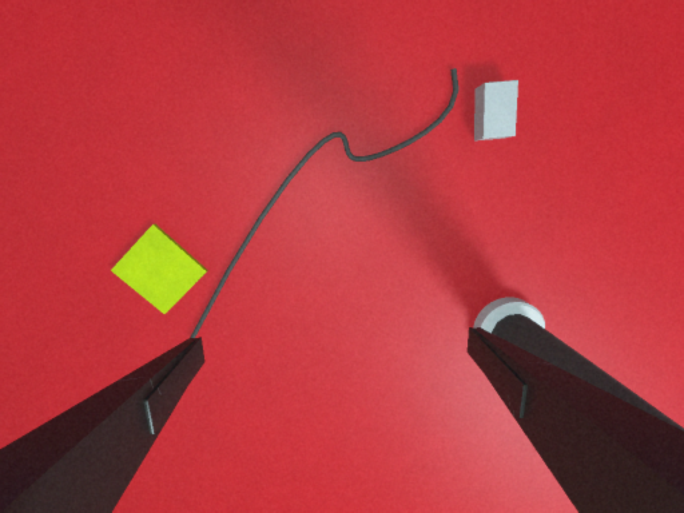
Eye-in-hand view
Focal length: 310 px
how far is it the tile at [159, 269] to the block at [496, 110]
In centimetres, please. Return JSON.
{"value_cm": 43.8}
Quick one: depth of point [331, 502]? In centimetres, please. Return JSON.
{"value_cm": 49.7}
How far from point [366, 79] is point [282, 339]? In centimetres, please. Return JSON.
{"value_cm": 34.2}
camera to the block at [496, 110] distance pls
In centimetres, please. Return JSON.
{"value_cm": 33.6}
